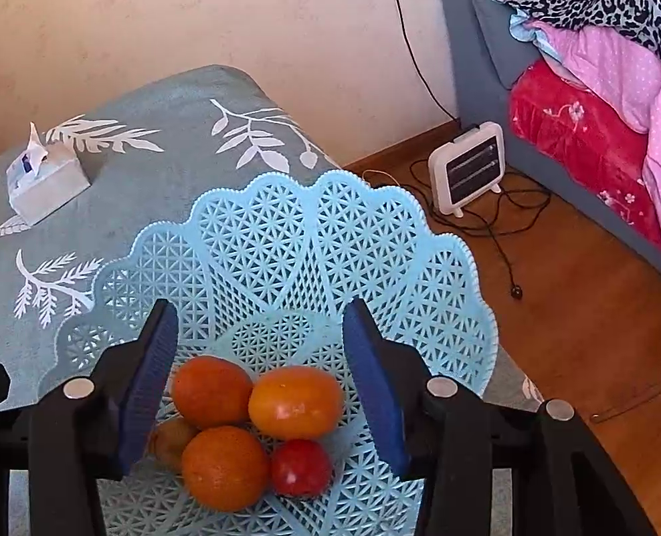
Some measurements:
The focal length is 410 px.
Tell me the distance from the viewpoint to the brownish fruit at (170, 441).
17.3 cm
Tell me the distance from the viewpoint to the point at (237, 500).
15.0 cm
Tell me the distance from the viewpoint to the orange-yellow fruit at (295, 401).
16.2 cm
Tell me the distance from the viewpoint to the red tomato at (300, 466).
15.5 cm
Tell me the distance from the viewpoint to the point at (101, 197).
38.3 cm
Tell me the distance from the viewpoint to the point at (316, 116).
134.1 cm
